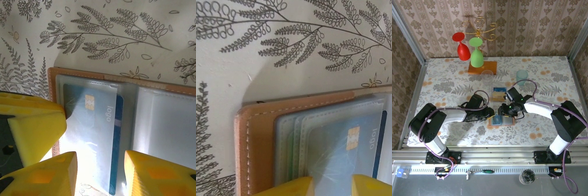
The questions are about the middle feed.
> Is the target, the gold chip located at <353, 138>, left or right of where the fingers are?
right
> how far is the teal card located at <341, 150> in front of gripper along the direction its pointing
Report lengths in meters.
0.015
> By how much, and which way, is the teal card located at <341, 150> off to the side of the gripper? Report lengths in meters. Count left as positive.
-0.004
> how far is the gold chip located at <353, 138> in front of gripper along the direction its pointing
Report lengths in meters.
0.022
